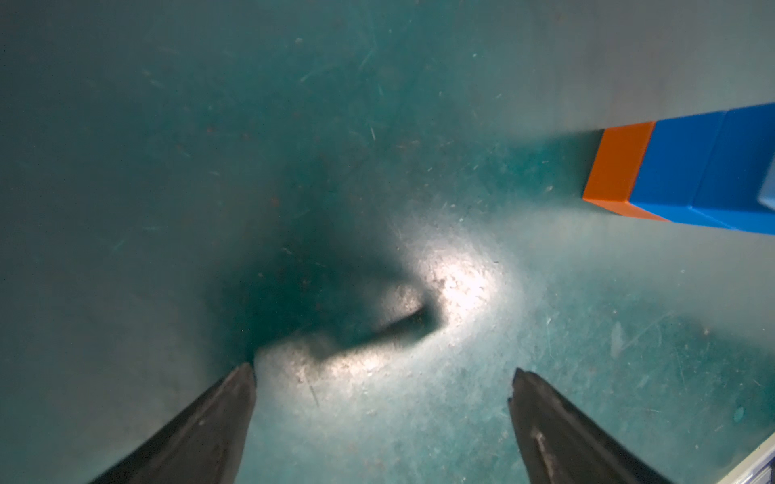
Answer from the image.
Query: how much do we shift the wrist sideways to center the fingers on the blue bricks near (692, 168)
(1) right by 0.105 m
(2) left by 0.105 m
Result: (1)
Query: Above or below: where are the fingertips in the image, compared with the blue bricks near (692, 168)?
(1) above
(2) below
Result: (2)
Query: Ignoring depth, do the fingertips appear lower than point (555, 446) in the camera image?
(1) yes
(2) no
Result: (2)
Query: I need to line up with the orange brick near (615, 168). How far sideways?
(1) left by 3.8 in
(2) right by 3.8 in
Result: (2)
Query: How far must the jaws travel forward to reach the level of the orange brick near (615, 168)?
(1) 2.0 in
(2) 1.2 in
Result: (1)
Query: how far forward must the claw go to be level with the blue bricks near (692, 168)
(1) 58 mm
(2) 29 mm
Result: (2)
